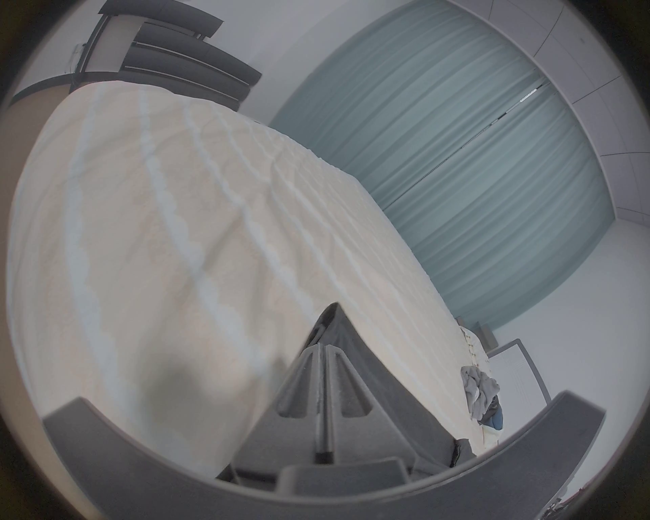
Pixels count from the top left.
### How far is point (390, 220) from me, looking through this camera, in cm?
149 cm

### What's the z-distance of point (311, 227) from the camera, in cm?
27 cm

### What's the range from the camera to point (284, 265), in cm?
18 cm

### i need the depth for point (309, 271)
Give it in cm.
21 cm

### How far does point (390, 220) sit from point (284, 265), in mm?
1493 mm

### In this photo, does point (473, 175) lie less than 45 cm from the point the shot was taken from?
no

